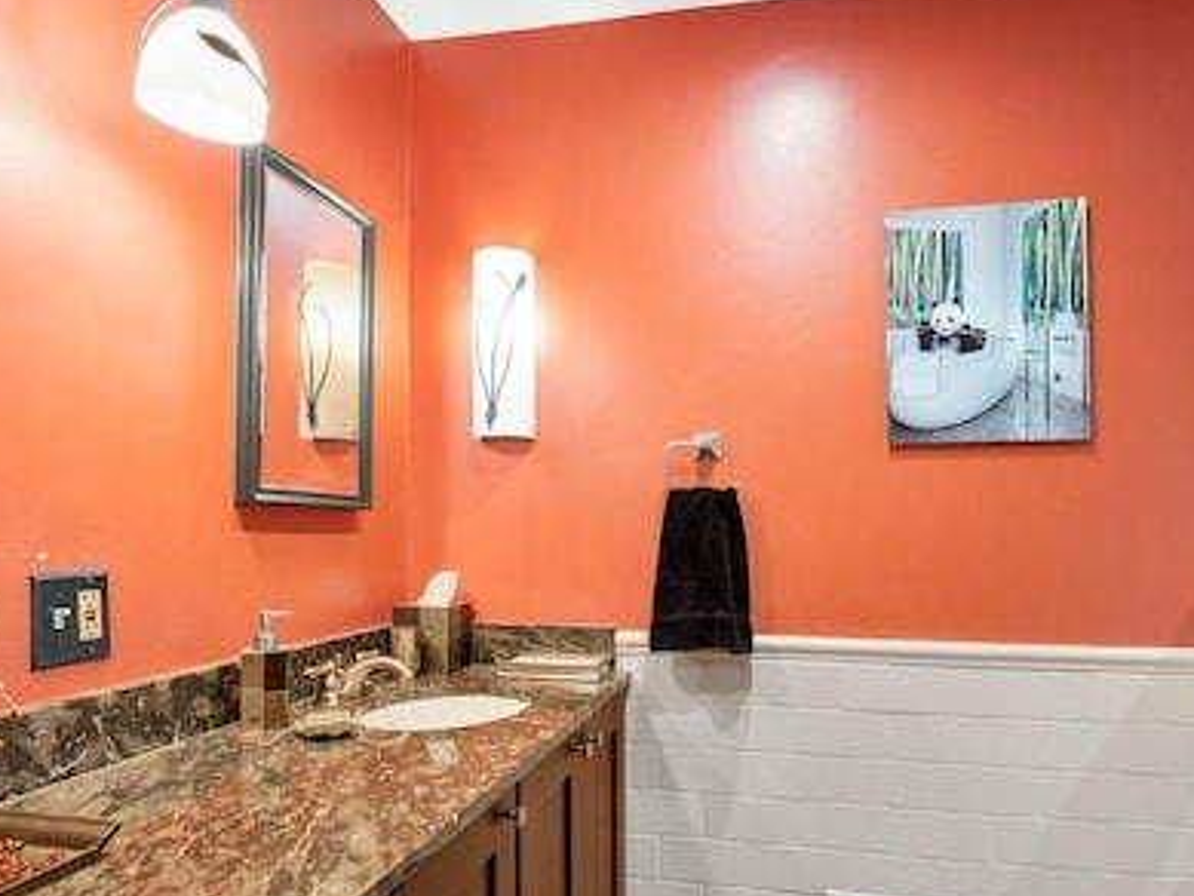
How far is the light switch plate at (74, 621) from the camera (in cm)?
104.3
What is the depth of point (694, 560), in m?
1.71
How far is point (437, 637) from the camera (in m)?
1.79
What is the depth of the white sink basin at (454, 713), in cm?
147.5
